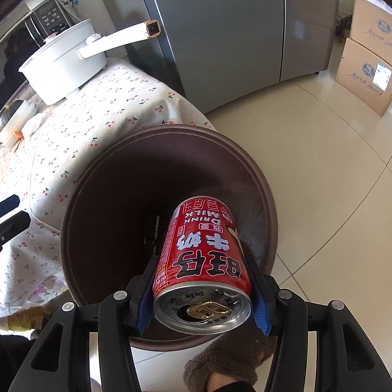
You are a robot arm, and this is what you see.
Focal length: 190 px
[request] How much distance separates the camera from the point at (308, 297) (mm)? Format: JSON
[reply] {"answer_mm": 337}
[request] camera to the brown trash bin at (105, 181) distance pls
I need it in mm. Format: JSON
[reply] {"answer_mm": 246}
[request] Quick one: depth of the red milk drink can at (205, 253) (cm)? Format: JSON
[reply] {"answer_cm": 8.6}
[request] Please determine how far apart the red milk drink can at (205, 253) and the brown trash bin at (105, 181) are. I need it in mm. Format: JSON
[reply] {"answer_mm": 215}
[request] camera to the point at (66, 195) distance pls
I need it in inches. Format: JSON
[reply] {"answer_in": 8.4}
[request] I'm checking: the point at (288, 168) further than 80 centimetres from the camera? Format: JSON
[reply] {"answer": false}
